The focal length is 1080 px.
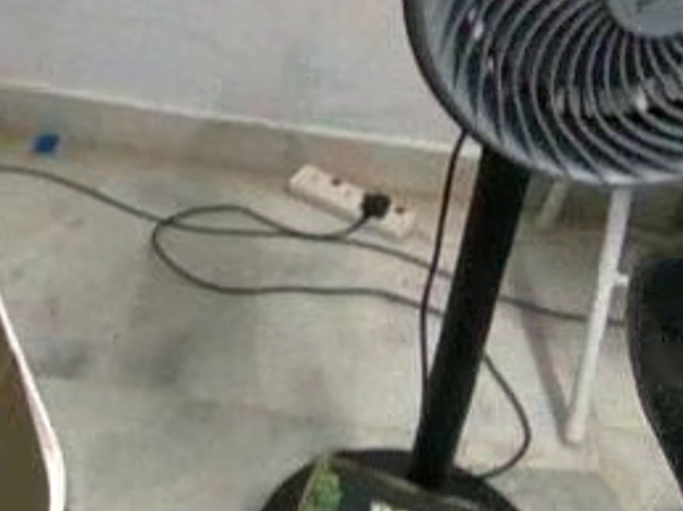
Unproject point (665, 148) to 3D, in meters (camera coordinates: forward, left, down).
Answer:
(0.628, -0.181, -0.061)

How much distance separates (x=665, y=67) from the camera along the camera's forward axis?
1.979ft

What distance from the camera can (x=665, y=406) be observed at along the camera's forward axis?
100 mm

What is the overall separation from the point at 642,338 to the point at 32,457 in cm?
32.4

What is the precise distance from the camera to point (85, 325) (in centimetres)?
120.1

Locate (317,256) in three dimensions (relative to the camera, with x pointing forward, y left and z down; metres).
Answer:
(1.366, 0.033, 0.002)

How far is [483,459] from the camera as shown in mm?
1150

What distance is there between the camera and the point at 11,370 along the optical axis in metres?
0.373

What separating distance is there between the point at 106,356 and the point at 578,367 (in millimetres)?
508

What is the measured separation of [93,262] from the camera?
1.284m

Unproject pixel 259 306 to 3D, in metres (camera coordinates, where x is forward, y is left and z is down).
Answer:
(1.274, 0.099, 0.061)

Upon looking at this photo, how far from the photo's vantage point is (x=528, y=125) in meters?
0.616

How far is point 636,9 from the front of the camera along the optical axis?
0.575 m

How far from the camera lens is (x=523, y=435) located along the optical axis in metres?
1.186
